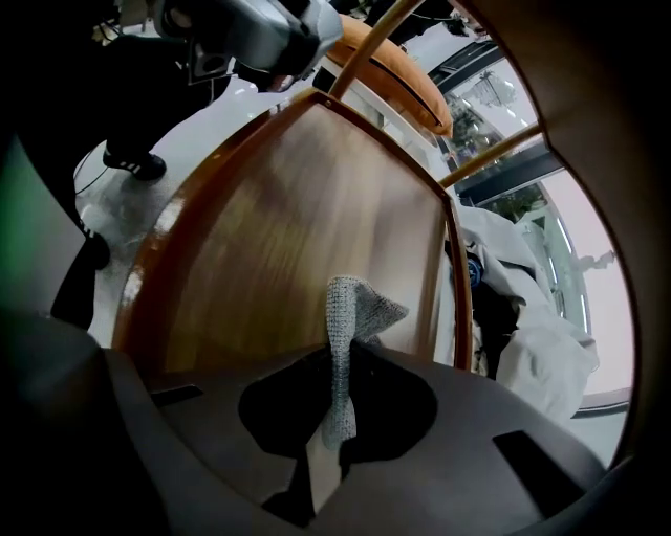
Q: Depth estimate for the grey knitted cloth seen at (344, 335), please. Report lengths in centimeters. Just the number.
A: 9.6
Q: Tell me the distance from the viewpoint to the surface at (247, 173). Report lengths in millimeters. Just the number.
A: 90
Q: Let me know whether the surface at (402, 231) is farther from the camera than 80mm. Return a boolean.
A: true
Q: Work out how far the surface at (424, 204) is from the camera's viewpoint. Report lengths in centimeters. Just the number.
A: 21.5
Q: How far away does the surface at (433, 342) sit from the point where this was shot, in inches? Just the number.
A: 7.2
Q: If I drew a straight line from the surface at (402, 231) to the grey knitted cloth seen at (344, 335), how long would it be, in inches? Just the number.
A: 5.3
